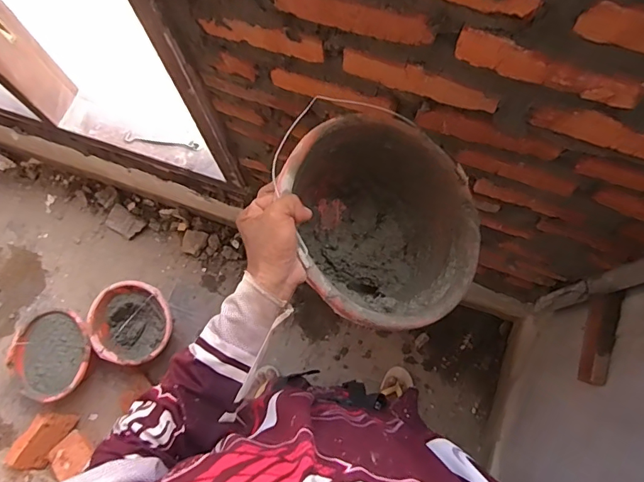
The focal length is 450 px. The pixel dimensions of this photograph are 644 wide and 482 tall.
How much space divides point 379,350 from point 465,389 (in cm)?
30.0

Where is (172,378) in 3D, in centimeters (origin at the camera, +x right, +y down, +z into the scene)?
(-14.3, 13.2, 43.1)

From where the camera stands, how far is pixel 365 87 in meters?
0.62

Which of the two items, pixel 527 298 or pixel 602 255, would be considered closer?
pixel 602 255

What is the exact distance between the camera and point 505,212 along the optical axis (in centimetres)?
83.0

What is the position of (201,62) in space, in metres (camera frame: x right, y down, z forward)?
(-0.188, -0.279, 0.704)

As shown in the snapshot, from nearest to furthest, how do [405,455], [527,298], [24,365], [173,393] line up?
[405,455]
[173,393]
[527,298]
[24,365]

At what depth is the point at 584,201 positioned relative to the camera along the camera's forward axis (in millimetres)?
698

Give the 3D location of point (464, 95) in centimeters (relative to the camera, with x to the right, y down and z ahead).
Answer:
(17.3, -17.7, 54.7)

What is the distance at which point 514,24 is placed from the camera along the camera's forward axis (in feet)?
1.44

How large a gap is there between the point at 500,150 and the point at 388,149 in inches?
7.23

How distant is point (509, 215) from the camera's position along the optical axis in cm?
83.4

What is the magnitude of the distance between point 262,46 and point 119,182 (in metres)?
1.27

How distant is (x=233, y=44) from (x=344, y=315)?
41.5 centimetres

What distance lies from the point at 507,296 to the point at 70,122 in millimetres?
1352

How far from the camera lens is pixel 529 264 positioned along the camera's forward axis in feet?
3.42

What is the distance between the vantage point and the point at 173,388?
42.3 cm

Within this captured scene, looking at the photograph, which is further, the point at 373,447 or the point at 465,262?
the point at 465,262

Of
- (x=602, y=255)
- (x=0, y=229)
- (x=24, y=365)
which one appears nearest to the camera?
(x=602, y=255)

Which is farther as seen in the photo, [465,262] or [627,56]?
[465,262]

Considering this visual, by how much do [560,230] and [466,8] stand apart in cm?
51.1

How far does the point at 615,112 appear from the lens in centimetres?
49.7

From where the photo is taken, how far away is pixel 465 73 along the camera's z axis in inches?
20.39
